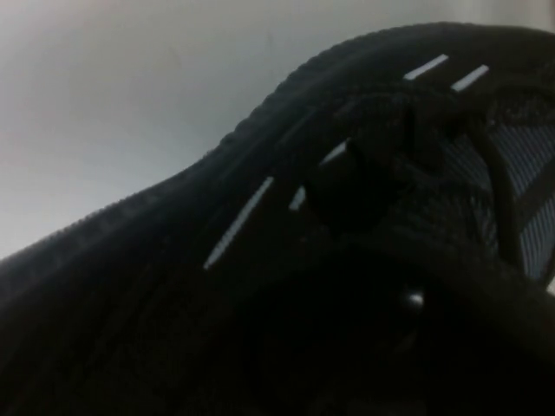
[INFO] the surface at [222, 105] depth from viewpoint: 0.242 m
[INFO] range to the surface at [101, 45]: 0.227 m
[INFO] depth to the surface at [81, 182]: 0.235 m
